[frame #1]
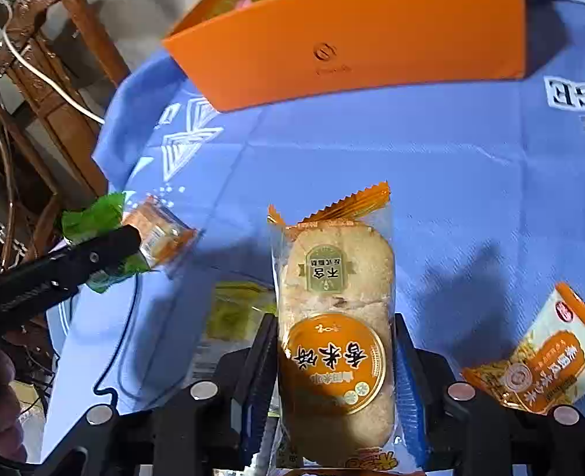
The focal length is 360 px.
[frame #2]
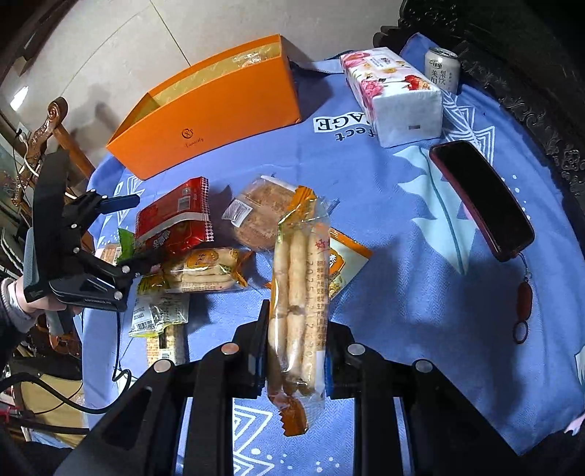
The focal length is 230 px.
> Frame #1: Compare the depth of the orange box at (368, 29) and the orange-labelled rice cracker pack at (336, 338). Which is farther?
The orange box
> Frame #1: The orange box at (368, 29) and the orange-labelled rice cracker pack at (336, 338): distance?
25.2 centimeters
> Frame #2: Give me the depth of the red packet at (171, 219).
20.5 centimeters
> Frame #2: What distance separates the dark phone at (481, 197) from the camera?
17.9 centimeters
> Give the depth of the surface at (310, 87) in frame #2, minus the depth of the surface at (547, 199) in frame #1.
15.4 centimeters
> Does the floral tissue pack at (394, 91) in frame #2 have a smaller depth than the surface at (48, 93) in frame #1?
Yes
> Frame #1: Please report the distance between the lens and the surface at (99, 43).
41.3 centimeters
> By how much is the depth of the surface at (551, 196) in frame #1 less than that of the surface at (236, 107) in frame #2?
7.7 centimeters
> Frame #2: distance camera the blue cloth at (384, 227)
20.3 centimeters
